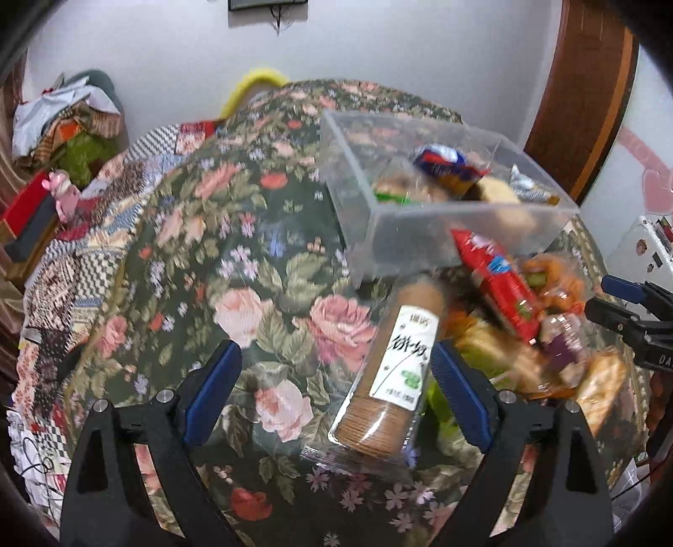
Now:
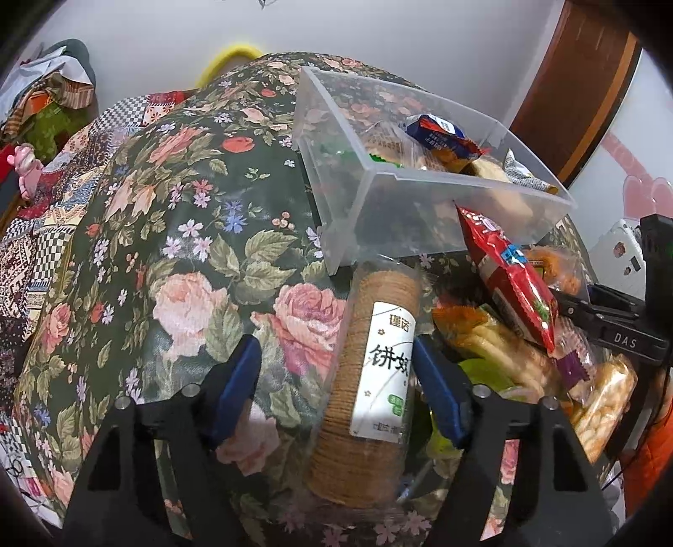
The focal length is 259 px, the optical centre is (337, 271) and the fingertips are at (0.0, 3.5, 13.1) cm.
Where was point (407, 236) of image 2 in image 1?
[420, 254]
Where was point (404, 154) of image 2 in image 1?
[410, 186]
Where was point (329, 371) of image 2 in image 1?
[354, 361]
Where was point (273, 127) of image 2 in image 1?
[302, 161]
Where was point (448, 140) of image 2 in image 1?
[450, 168]
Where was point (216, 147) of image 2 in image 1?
[255, 183]
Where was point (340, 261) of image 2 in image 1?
[362, 277]
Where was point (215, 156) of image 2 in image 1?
[255, 191]
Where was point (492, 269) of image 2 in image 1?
[480, 278]
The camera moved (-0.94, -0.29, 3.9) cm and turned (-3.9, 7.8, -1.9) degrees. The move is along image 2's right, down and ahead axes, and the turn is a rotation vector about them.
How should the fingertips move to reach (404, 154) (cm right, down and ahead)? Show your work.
Match in image 1: (410, 186)
Lens distortion: large, but it mostly cancels out here
With the camera's turn undone = (410, 186) rotated by (3.9, -7.8, 1.9) degrees = (377, 171)
Disparity in x = 377 − 404 = -27 px
Pixels from centre = 377 − 337 = 40 px
Depth = (focal length × move right − pixels from centre × move ahead) / disparity = (259 × (-0.94) − 40 × 3.9) / (-27) = (-243.46 − 156) / (-27) = -399.46 / (-27) = 14.8 cm
Right of the camera ≈ 4.2 cm
Down from the camera ≈ -7.4 cm
From the fingertips = (right, down, depth) − fingertips = (4.2, -7.4, 14.8) − (0.0, 3.5, 13.1) = (4.2, -10.9, 1.7) cm
Between the fingers? no
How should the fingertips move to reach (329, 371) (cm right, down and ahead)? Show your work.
Match in image 1: (354, 361)
Lens distortion: small
With the camera's turn undone = (354, 361) rotated by (3.9, -7.8, 1.9) degrees = (316, 342)
Disparity in y = 342 − 371 = -29 px
Pixels from centre = 342 − 271 = 71 px
Depth = (focal length × move down − pixels from centre × move ahead) / disparity = (259 × (-0.29) − 71 × 3.9) / (-29) = (-75.11 − 276.9) / (-29) = -352.01 / (-29) = 12.1 cm
Right of the camera ≈ -0.4 cm
Down from the camera ≈ 4.9 cm
From the fingertips = (right, down, depth) − fingertips = (-0.4, 4.9, 12.1) − (0.0, 3.5, 13.1) = (-0.4, 1.4, -1.0) cm
Between the fingers? maybe
